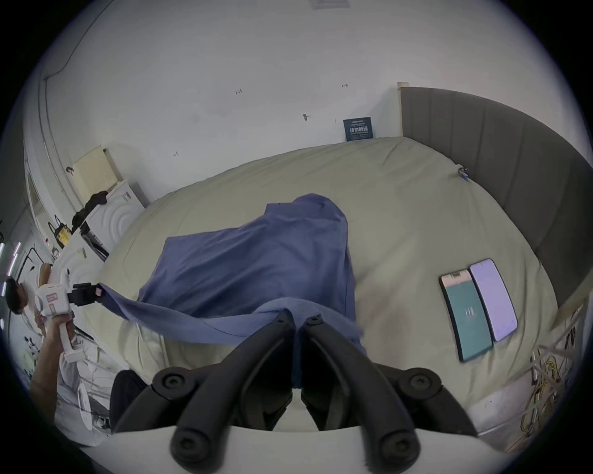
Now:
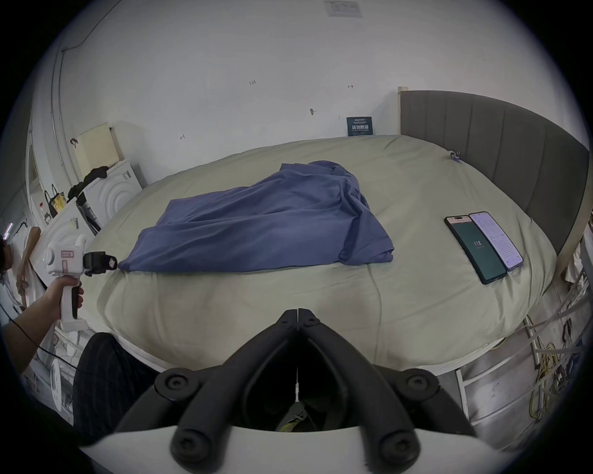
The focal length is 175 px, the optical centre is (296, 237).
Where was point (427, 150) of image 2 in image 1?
[432, 164]
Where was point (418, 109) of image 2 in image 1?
[421, 110]
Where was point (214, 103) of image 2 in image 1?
[202, 118]
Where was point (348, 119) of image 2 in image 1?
[345, 122]
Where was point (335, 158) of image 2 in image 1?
[327, 184]
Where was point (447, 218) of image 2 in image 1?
[442, 276]
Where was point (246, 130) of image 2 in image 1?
[238, 143]
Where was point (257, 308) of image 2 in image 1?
hidden
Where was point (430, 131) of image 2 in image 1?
[434, 136]
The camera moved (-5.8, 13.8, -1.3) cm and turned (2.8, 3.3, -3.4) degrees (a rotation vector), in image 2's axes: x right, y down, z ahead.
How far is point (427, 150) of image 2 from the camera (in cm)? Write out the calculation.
In image 1: (432, 164)
Lens distortion: too large to triangulate
Estimated depth ~ 50.7 cm
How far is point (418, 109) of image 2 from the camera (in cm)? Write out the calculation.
In image 1: (421, 110)
Lens distortion: too large to triangulate
Estimated depth ~ 60.0 cm
